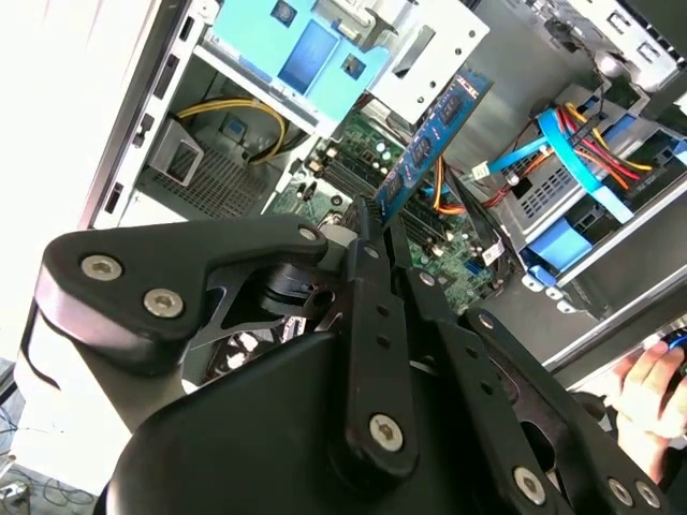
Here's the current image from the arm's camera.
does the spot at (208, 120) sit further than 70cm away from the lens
No
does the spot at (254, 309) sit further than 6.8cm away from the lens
Yes
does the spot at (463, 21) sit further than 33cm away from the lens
No
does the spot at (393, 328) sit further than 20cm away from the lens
No
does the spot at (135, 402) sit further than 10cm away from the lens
No
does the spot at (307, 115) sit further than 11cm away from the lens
Yes
